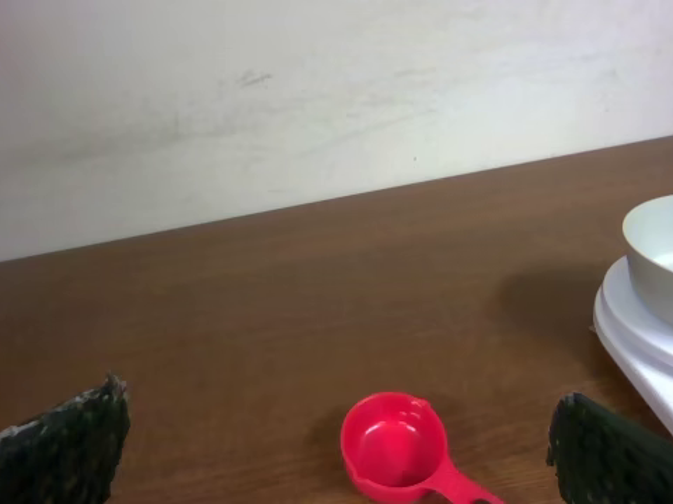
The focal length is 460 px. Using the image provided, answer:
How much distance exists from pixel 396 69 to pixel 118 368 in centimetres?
44.7

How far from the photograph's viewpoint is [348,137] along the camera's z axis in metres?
0.593

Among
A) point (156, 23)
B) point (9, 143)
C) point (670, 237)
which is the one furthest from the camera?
point (9, 143)

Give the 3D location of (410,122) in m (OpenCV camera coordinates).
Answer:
(0.096, -0.168, 0.588)

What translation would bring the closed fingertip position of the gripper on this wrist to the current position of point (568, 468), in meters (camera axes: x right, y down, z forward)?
(0.047, 0.011, -0.003)

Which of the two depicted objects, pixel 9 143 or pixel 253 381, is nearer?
pixel 253 381

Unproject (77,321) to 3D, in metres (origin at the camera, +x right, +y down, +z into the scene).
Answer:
(-0.264, 0.071, 0.468)

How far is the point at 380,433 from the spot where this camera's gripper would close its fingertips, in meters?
0.193

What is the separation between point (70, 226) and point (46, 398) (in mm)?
323

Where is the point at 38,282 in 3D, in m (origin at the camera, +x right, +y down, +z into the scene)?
(-0.365, 0.037, 0.562)

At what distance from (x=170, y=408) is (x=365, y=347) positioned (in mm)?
153

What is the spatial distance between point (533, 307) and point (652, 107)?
0.427m

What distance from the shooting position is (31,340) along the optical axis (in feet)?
1.483

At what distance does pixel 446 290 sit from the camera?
1.327 feet

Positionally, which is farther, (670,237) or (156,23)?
(156,23)

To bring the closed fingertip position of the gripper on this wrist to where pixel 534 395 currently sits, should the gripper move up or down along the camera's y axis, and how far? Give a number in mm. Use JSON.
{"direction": "down", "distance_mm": 59}

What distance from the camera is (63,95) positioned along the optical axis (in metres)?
0.548

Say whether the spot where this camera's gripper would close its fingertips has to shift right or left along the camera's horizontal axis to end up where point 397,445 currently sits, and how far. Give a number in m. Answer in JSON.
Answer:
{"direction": "right", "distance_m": 0.035}

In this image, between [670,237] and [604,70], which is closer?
[670,237]

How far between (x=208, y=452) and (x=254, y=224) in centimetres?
34.6

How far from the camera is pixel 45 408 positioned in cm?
36.3

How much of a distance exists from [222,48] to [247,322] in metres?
0.329

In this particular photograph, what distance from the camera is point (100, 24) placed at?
0.515m

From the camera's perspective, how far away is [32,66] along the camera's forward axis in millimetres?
530

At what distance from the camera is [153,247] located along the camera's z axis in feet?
1.949

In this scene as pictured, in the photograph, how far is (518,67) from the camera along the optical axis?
56.3cm

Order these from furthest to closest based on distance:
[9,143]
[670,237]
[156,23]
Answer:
1. [9,143]
2. [156,23]
3. [670,237]
